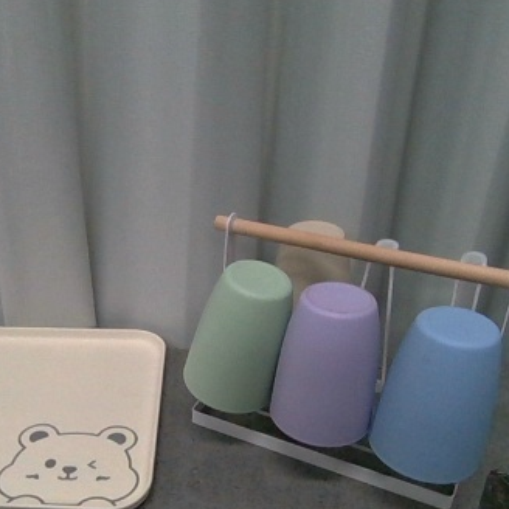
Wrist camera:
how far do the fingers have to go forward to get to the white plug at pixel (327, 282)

No white plug in view.

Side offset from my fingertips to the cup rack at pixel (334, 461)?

Right: 5.1in.

